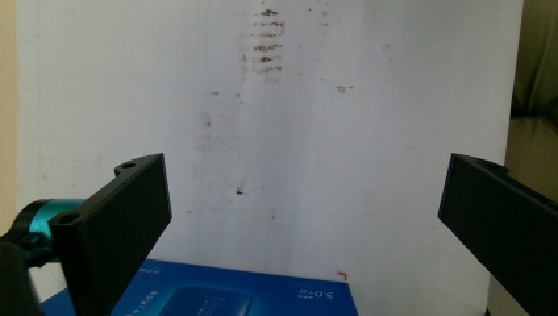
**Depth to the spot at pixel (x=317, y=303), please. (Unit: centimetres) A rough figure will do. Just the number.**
25

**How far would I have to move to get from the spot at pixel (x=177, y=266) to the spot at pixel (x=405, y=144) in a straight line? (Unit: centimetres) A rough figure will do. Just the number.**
26

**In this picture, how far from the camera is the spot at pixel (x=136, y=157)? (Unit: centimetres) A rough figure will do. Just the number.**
30

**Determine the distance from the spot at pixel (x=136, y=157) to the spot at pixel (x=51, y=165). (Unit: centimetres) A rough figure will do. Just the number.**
10

